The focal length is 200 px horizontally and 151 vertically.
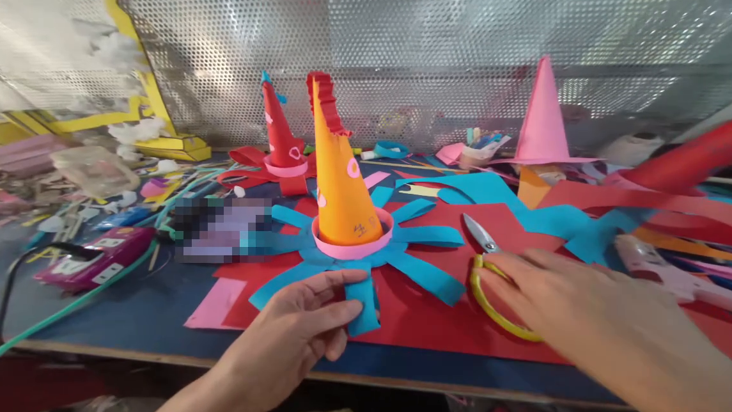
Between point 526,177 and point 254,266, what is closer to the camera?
point 254,266

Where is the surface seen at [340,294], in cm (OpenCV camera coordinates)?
(-2.9, 12.5, 22.4)

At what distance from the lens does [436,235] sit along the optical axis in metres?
0.305

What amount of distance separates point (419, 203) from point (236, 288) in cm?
30.4

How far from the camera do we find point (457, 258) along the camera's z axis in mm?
293

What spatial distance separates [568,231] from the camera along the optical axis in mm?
327

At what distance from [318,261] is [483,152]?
45.9 cm

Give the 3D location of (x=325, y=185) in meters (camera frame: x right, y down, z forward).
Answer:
(-0.043, -0.029, 0.209)

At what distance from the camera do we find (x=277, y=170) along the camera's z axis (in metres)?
0.465

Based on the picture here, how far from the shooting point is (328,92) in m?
0.146

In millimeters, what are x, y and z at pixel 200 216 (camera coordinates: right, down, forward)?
(-305, 25, 349)

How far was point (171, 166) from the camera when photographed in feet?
1.534

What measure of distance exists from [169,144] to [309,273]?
0.602 metres

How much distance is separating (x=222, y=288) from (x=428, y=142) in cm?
66.0

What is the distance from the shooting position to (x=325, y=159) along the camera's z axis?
0.614 feet

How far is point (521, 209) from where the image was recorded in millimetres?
368

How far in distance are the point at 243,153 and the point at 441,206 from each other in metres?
0.479

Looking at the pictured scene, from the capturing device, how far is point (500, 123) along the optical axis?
623 millimetres

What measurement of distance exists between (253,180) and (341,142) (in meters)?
0.348
